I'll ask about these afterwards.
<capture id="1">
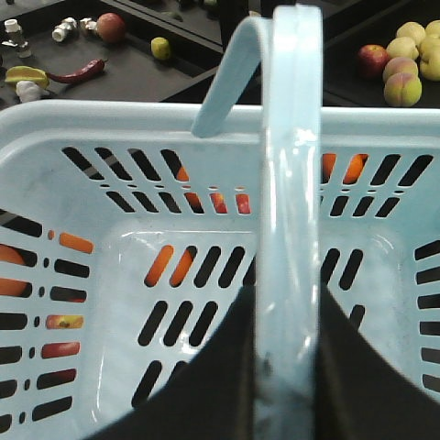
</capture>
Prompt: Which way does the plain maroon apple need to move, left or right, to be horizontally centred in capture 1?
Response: Left.

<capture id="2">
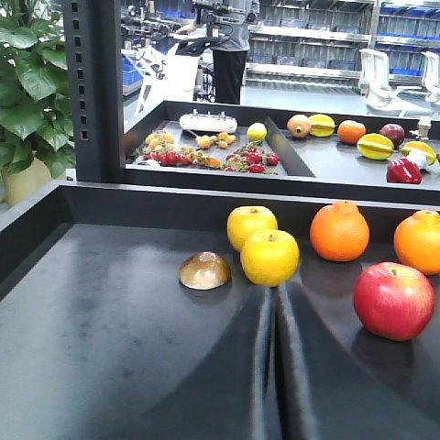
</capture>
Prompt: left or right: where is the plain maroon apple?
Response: Right.

